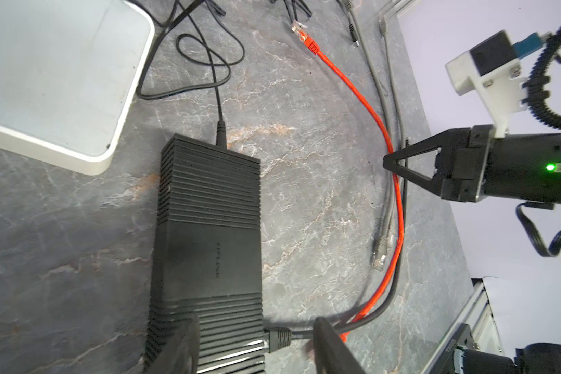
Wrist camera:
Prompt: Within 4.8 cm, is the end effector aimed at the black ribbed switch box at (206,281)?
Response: yes

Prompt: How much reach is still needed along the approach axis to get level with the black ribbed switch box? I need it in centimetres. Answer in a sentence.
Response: The along-axis distance from the fingertips to the black ribbed switch box works out to 4 cm.

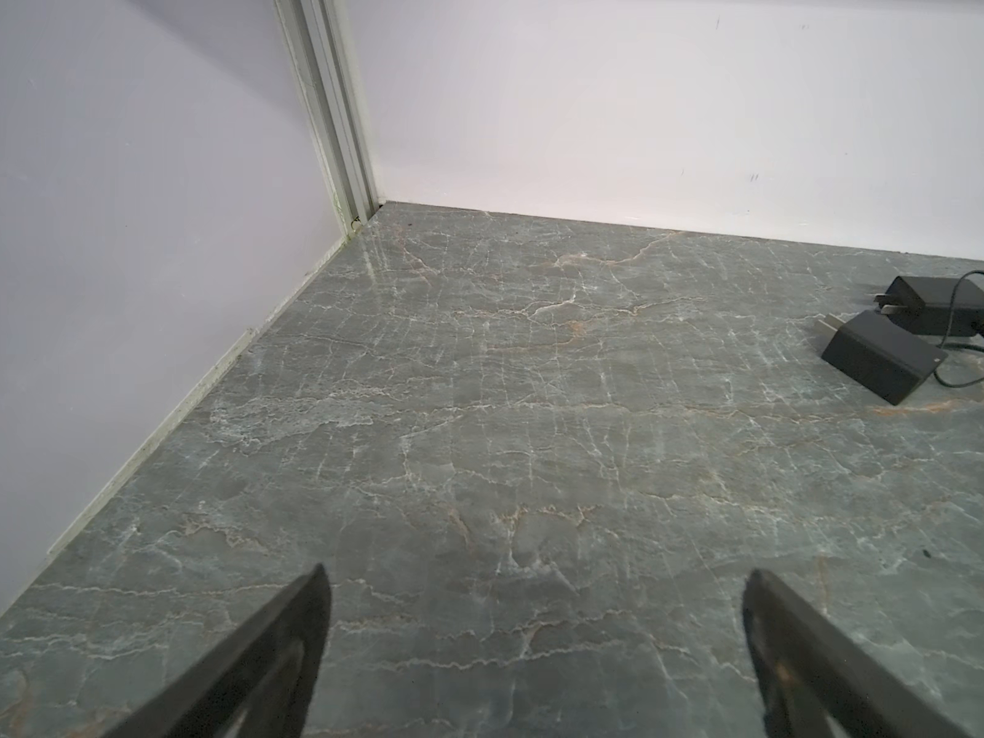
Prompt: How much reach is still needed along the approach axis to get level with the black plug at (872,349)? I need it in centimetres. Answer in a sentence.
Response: The along-axis distance from the fingertips to the black plug at (872,349) works out to 17 cm.

